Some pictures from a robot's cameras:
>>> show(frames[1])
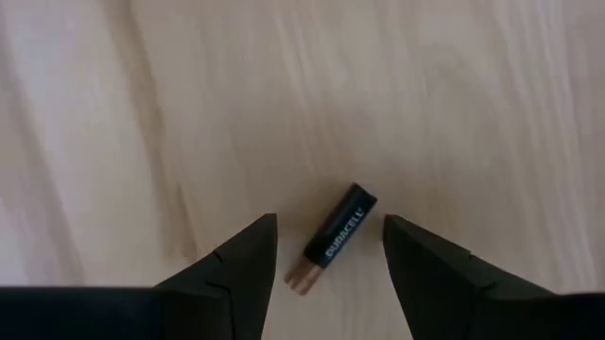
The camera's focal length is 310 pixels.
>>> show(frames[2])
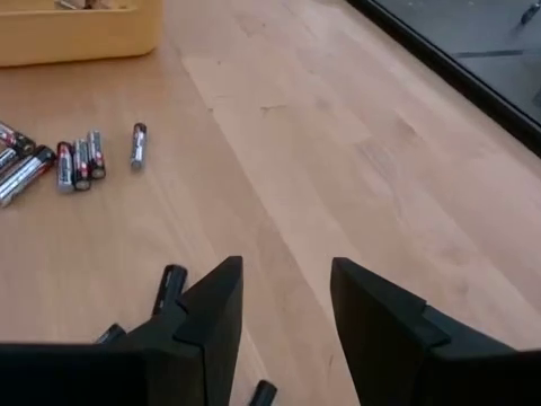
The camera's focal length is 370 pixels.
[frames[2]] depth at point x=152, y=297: 0.20 m
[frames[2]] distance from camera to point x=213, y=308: 0.07 m
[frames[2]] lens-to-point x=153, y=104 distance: 0.31 m
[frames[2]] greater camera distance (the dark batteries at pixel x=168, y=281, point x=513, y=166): point x=513, y=166
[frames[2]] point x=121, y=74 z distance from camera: 0.33 m
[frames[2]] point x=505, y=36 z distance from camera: 2.95 m
